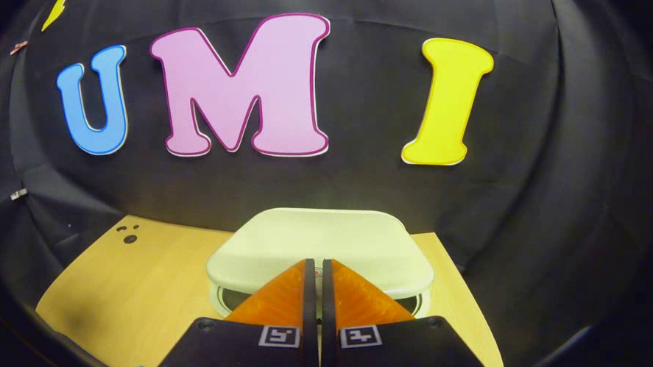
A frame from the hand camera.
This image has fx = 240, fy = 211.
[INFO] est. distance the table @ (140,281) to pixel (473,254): 100.4 cm.
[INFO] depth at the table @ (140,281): 41.5 cm.
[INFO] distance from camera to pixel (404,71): 34.6 cm.
